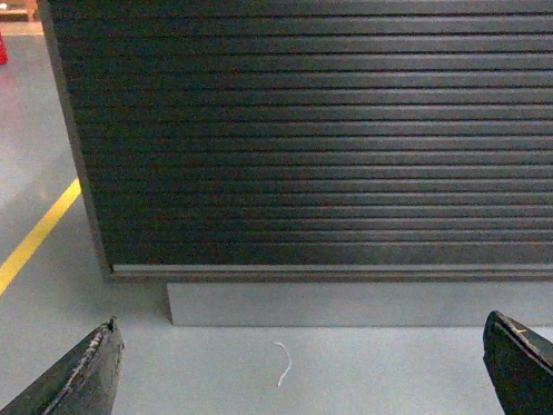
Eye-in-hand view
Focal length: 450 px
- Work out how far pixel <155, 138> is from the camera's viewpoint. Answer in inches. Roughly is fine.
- I'd estimate 26 in.
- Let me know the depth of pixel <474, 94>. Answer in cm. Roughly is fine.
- Maybe 64 cm.
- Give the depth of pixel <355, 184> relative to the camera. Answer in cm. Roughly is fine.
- Maybe 70 cm.
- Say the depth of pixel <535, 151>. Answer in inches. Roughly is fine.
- It's about 27 in away.
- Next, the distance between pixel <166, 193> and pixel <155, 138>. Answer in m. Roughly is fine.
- It's about 0.09 m.
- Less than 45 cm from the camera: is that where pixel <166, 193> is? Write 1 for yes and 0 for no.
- 0
